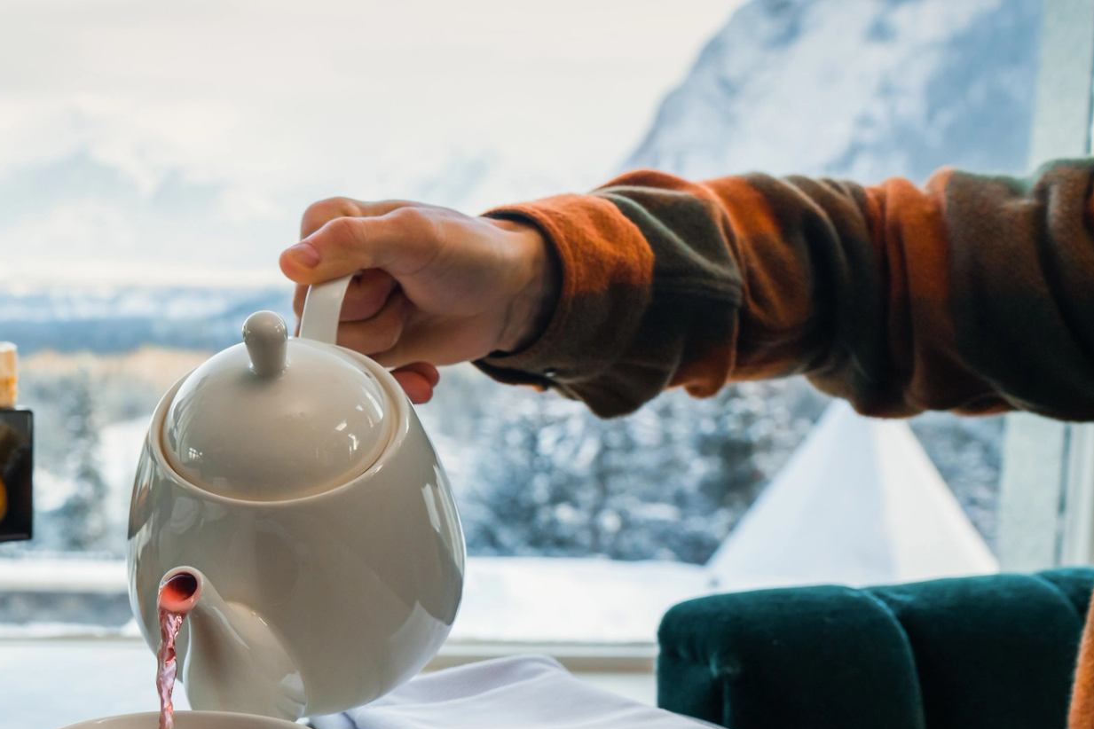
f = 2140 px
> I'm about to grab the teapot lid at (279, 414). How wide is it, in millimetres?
Around 80mm.
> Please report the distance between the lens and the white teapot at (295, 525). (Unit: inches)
Around 29.1in.
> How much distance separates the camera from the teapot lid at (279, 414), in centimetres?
Around 75.1cm.
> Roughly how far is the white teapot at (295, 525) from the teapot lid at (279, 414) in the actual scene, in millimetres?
Around 41mm.
